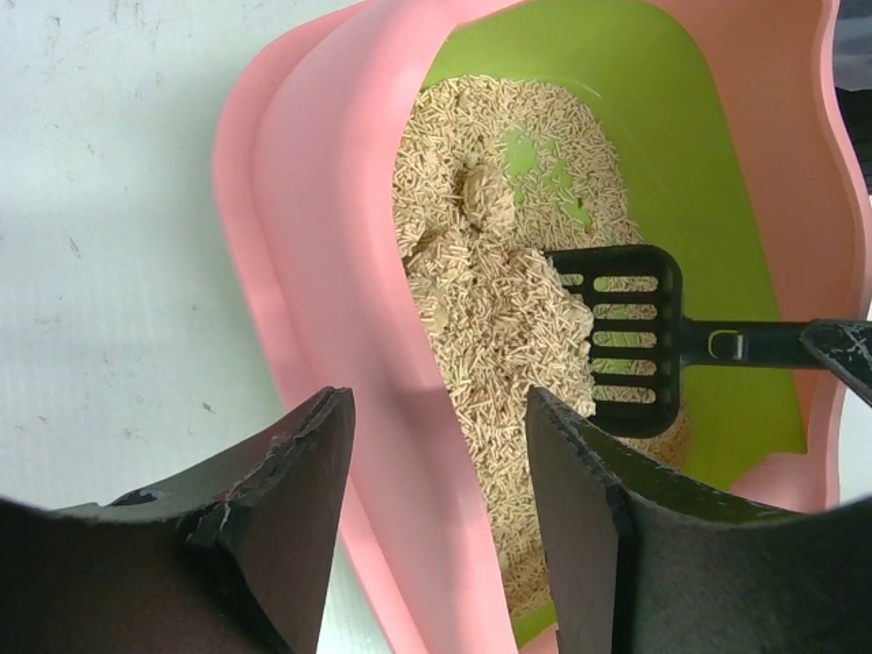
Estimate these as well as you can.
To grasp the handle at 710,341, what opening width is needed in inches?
0.8
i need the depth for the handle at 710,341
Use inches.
10.4
